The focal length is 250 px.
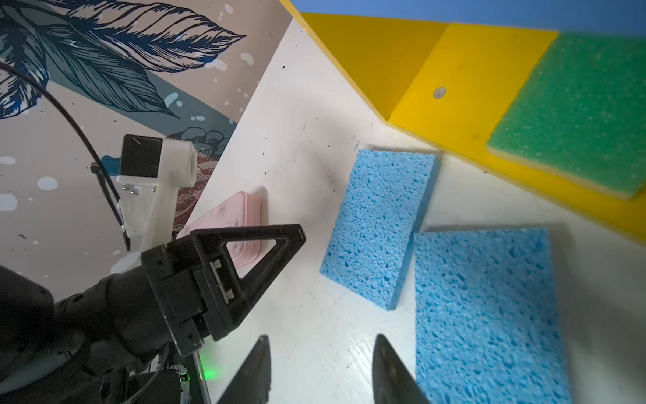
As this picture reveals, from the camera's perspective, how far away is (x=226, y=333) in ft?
0.502

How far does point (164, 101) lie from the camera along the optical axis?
1.457 feet

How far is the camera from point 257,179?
14.67 inches

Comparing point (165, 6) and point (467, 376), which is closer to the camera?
point (467, 376)

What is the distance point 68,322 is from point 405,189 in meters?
0.249

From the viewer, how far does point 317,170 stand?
298 millimetres

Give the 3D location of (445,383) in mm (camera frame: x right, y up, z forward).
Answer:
(75, -105, 152)

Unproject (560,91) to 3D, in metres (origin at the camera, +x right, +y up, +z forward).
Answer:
(0.134, 0.059, 0.141)

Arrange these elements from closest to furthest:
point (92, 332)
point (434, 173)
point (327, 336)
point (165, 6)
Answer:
point (92, 332) < point (434, 173) < point (327, 336) < point (165, 6)

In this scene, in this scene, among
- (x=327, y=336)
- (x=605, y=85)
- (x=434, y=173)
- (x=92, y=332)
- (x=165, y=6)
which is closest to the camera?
(x=605, y=85)

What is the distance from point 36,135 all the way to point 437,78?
0.556 metres

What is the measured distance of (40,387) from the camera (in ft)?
0.468

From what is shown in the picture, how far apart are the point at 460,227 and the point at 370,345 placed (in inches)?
4.45

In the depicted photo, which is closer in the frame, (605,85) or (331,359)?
(605,85)

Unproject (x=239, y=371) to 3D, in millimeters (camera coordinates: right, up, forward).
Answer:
(-25, -47, 73)

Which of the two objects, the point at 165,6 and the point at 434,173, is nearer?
the point at 434,173

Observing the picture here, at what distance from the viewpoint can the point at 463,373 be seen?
14.8 centimetres

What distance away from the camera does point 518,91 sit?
172 mm

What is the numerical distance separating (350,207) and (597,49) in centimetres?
18.0

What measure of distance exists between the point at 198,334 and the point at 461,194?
20.4 centimetres

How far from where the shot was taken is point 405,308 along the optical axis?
194 mm

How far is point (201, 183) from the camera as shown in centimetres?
54.6

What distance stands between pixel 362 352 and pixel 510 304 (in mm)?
115
